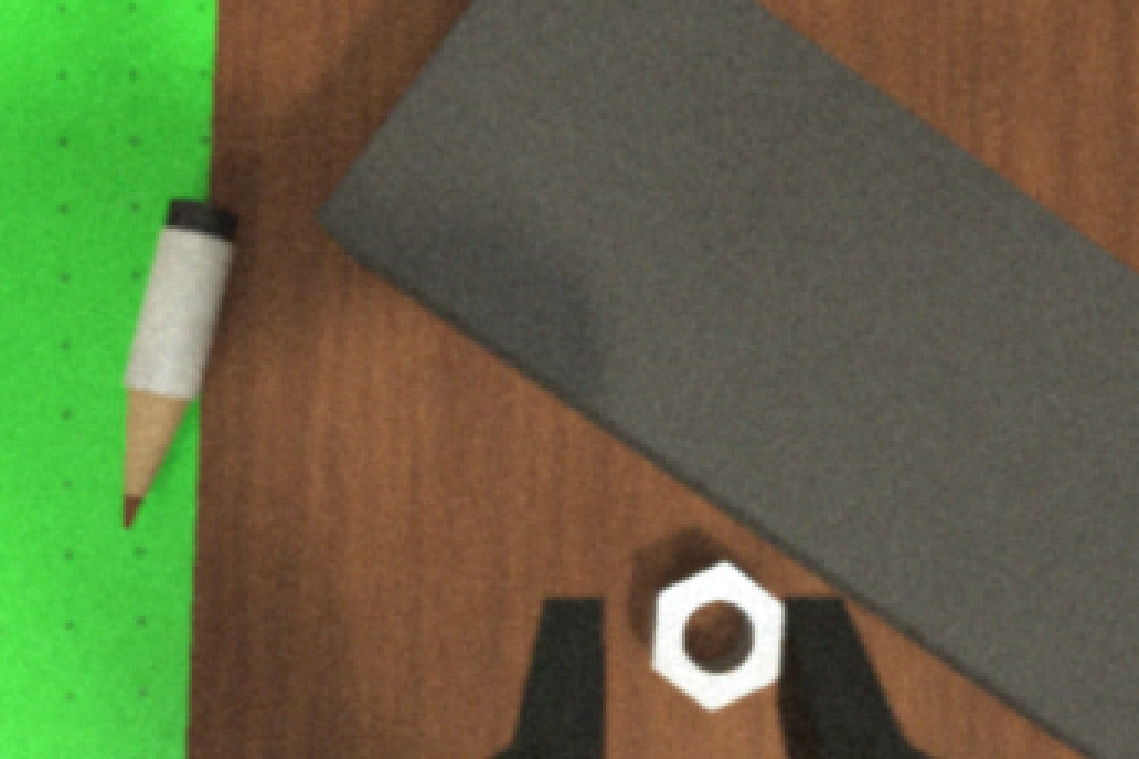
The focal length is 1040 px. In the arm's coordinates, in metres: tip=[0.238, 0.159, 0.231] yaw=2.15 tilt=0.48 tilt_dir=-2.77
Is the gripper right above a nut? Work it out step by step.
Nut: pixel (746, 651)
Where the gripper would land: (601, 543)
Error right in the image ≈ 0.038 m
Error up in the image ≈ -0.027 m
Image right, in the arm's axes = (cos(yaw), sin(yaw)) = (cos(2.15), sin(2.15)) = (-0.547, 0.837)
Image up, in the arm's axes = (-sin(yaw), cos(yaw)) = (-0.837, -0.547)
Move = error right · image right + error up · image up = 0.038 · (-0.547, 0.837) + (-0.027) · (-0.837, -0.547) = (0.002, 0.047) m
New position = tip + move = (0.238, 0.159) + (0.002, 0.047) = (0.240, 0.206) m
Distance to move = √(0.002² + 0.047²) = 0.047 m
Lined up (within 0.02 m)? 0.047 ≥ 0.02, so no
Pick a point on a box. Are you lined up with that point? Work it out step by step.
Box: pixel (859, 343)
Where the gripper would land: (601, 543)
Error right in the image ≈ 0.054 m
Error up in the image ≈ 0.051 m
Image right, in the arm's axes = (cos(yaw), sin(yaw)) = (cos(2.15), sin(2.15)) = (-0.547, 0.837)
Image up, in the arm's axes = (-sin(yaw), cos(yaw)) = (-0.837, -0.547)
Move = error right · image right + error up · image up = 0.054 · (-0.547, 0.837) + 0.051 · (-0.837, -0.547) = (-0.072, 0.017) m
New position = tip + move = (0.238, 0.159) + (-0.072, 0.017) = (0.166, 0.176) m
Distance to move = √((-0.072)² + 0.017²) = 0.074 m
Lined up (within 0.02 m)? 0.074 ≥ 0.02, so no
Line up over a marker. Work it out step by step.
Marker: pixel (173, 336)
Where the gripper would land: (601, 543)
Error right in the image ≈ -0.109 m
Error up in the image ≈ 0.056 m
Image right, in the arm's axes = (cos(yaw), sin(yaw)) = (cos(2.15), sin(2.15)) = (-0.547, 0.837)
Image up, in the arm's axes = (-sin(yaw), cos(yaw)) = (-0.837, -0.547)
Move = error right · image right + error up · image up = -0.109 · (-0.547, 0.837) + 0.056 · (-0.837, -0.547) = (0.013, -0.122) m
New position = tip + move = (0.238, 0.159) + (0.013, -0.122) = (0.251, 0.037) m
Distance to move = √(0.013² + (-0.122)²) = 0.123 m
Lined up before the move (within 0.02 m)? 0.123 ≥ 0.02, so no
